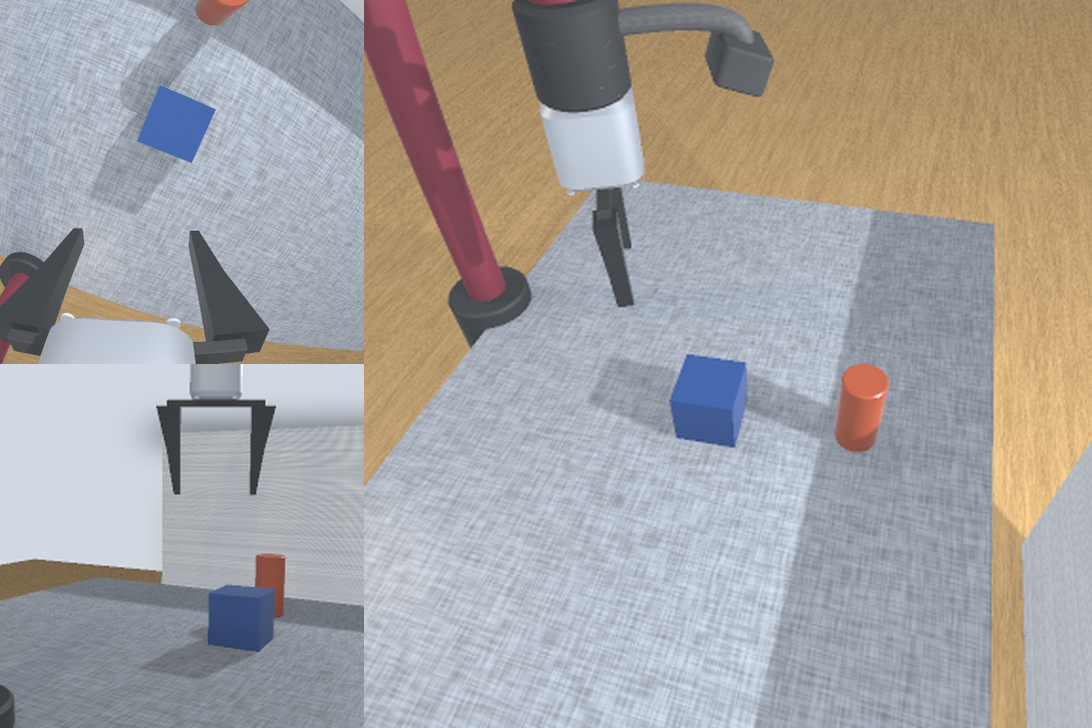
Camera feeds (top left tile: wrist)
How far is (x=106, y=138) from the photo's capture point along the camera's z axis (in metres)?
0.302

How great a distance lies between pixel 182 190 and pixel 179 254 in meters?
0.093

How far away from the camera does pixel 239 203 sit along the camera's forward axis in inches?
13.63

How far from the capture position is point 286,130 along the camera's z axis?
1.049ft

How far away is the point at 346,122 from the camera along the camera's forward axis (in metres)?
0.324

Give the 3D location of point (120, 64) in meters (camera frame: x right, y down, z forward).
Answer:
(-0.065, -0.129, 0.276)

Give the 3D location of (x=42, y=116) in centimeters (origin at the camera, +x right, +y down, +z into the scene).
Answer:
(-16.2, -7.7, 28.4)

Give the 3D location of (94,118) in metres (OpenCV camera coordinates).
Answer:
(-0.098, -0.072, 0.293)

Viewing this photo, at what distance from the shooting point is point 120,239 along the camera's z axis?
348 mm

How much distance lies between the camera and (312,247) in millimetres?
386

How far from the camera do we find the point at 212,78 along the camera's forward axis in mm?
291

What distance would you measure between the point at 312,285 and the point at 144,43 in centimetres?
44.8

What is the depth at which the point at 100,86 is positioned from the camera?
0.281 m

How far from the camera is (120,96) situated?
0.944 feet
